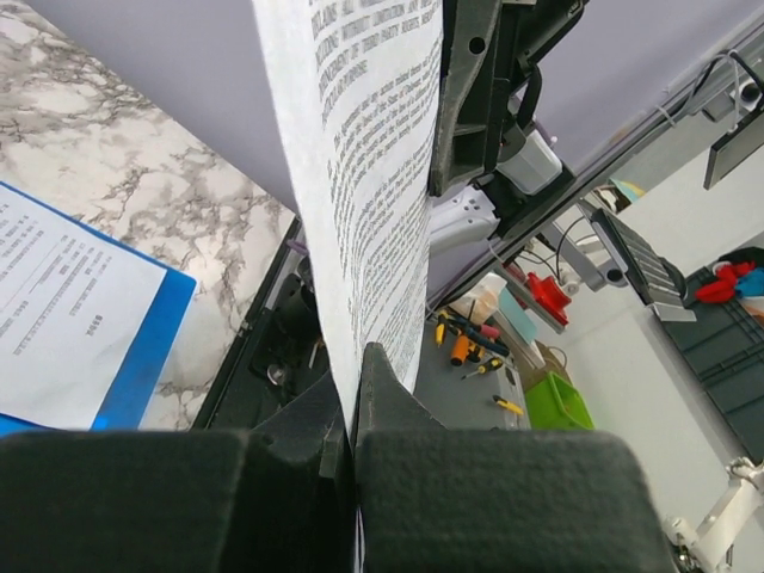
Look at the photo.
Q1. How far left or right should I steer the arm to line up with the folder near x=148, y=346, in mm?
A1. 225 mm left

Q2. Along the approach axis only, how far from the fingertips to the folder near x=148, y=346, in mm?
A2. About 170 mm

